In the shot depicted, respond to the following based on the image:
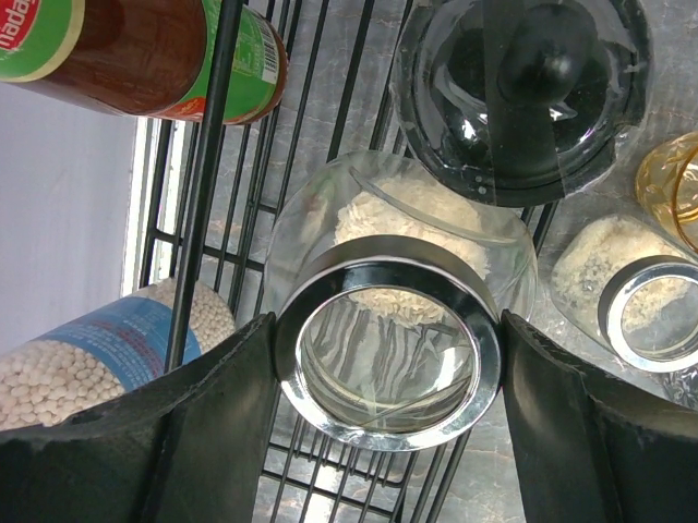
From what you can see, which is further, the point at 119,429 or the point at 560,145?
the point at 560,145

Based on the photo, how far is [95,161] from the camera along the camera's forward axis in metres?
0.42

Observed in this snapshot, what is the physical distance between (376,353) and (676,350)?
21.9cm

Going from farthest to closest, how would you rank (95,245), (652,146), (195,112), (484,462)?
1. (95,245)
2. (484,462)
3. (652,146)
4. (195,112)

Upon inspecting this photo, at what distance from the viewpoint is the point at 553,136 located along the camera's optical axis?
109 millimetres

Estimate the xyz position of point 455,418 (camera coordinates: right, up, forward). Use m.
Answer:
(0.031, -0.045, 0.132)

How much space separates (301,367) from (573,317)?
29.3 centimetres

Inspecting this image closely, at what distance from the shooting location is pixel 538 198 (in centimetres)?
11.8

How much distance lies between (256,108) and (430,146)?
117mm

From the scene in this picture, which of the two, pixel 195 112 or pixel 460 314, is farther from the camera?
pixel 195 112

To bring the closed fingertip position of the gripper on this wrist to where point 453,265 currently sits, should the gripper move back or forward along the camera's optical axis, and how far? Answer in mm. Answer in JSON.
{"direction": "back", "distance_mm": 23}

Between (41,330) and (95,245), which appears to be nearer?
(41,330)

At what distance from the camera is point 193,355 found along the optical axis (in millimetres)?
227

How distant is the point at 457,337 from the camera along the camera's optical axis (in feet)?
0.43

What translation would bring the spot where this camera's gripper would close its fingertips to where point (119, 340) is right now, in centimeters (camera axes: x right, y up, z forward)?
(-10.4, -1.2, 4.7)

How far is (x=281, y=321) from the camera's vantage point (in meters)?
0.13

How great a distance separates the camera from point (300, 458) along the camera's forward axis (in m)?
0.45

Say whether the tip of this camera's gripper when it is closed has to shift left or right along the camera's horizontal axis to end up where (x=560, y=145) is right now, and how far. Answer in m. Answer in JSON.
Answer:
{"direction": "right", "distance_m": 0.039}

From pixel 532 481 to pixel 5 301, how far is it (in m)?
0.40

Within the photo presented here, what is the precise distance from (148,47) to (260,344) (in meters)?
0.09

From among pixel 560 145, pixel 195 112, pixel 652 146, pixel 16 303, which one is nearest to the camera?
pixel 560 145

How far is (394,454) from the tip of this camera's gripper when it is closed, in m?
0.32

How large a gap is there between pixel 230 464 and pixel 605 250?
322mm

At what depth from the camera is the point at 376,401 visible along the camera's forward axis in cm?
14.0

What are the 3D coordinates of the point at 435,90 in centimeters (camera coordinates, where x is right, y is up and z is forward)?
(2.2, 4.2, 11.4)

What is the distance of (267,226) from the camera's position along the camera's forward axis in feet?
1.32

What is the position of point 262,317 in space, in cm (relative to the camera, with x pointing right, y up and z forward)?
(-2.4, -1.6, 13.6)
